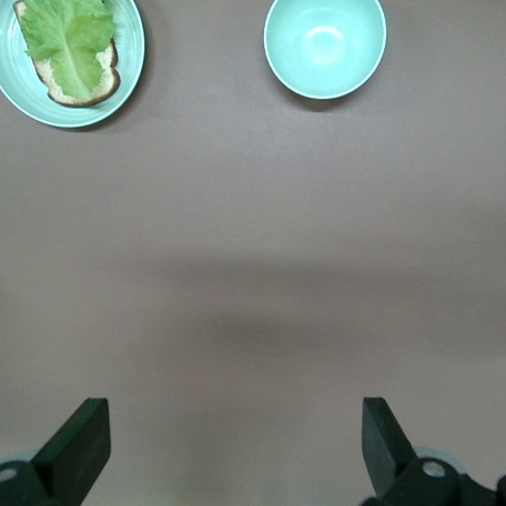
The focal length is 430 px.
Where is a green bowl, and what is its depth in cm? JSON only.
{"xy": [325, 23], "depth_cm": 51.2}
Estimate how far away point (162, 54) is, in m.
0.54
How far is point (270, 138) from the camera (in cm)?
55.0
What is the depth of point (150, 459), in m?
0.64
